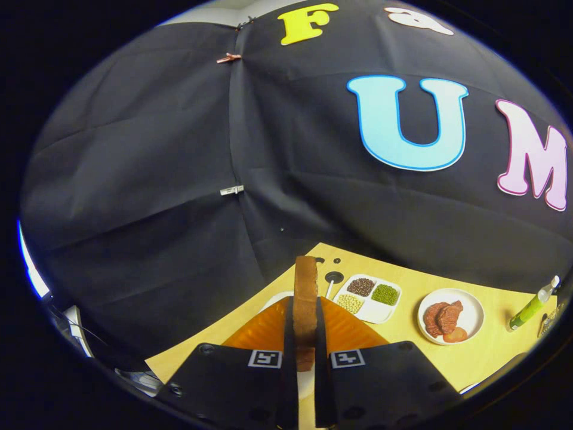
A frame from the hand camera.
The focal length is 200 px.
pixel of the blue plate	Can't see any blue plate.
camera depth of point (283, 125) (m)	0.656
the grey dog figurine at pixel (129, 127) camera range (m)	No grey dog figurine in this image.
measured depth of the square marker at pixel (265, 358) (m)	0.056
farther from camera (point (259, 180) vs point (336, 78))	point (259, 180)
